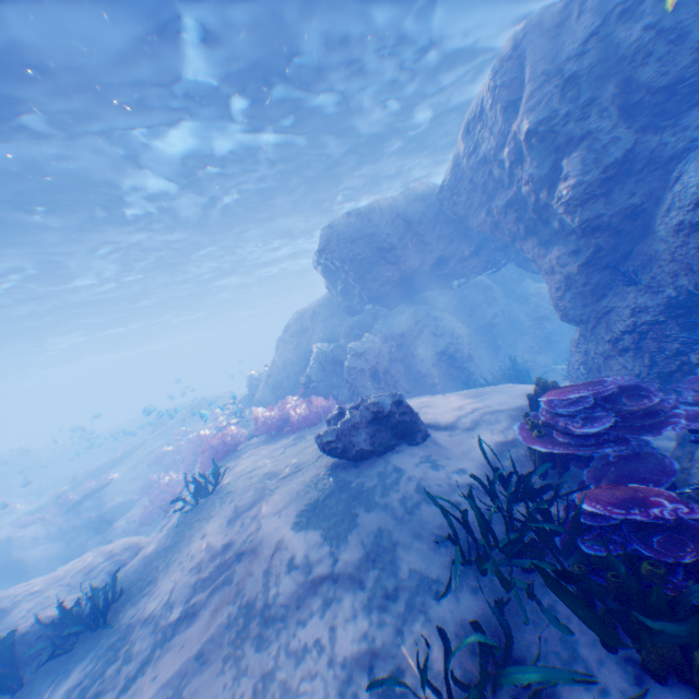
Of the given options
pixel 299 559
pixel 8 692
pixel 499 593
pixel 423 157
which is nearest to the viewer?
pixel 499 593

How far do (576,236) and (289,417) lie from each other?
358 inches

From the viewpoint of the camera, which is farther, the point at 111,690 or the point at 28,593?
the point at 28,593

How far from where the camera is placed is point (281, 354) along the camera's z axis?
1680 cm

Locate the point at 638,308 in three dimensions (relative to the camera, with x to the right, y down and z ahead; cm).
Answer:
(582, -82, 704)

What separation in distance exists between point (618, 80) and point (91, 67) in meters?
12.1

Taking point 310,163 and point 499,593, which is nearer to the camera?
point 499,593

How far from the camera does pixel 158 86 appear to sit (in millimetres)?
9984

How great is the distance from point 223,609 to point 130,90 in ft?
41.8

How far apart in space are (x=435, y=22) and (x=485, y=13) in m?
1.79

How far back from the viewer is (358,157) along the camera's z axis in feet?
58.7

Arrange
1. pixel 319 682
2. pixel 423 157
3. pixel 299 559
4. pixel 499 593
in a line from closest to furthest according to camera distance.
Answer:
pixel 319 682 < pixel 499 593 < pixel 299 559 < pixel 423 157

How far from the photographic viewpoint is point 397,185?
76.4ft

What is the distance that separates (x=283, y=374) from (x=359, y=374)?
5.25 m

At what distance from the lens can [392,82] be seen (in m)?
13.0

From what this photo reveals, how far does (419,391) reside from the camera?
43.3 feet

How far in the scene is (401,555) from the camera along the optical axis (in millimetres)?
4688

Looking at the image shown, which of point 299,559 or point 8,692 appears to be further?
point 8,692

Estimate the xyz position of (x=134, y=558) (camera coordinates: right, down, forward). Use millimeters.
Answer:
(-5229, 5096, 8516)

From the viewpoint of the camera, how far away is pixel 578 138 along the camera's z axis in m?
7.30

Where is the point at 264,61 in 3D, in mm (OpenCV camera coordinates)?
(-2492, -8472, 10289)

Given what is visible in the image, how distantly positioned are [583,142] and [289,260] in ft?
94.8

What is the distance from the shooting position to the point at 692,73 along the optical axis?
6.38 m
